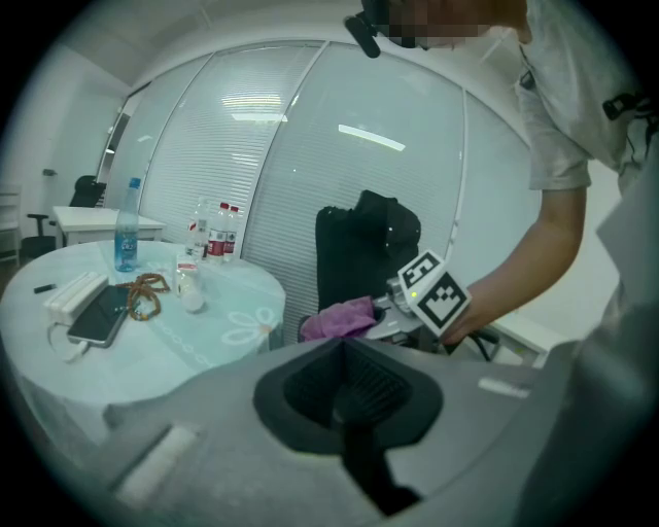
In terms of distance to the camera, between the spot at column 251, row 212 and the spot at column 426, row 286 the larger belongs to the spot at column 251, row 212.
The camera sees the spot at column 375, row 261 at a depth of 58.8 centimetres.
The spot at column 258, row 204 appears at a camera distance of 74.0 centimetres.
